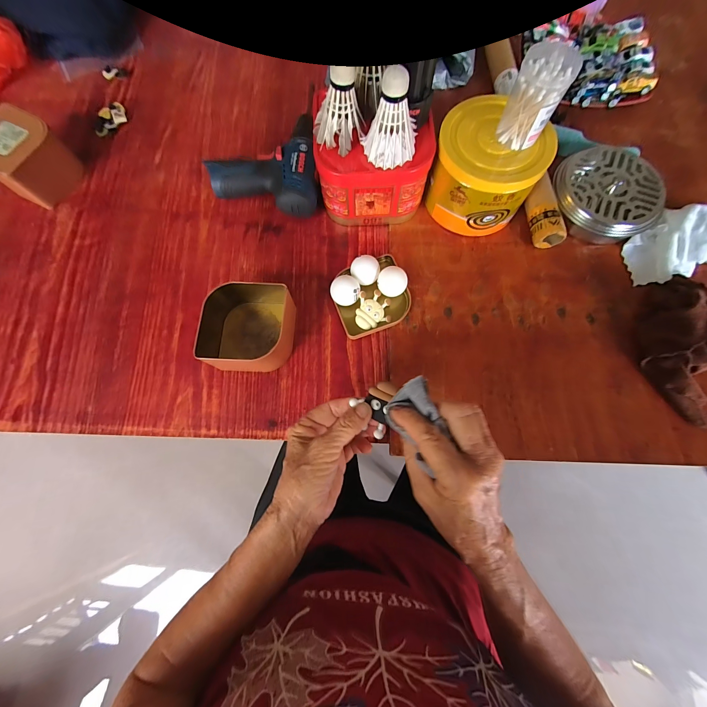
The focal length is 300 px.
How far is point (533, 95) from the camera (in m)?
0.298
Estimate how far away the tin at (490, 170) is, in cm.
40.1
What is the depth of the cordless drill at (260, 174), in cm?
44.1
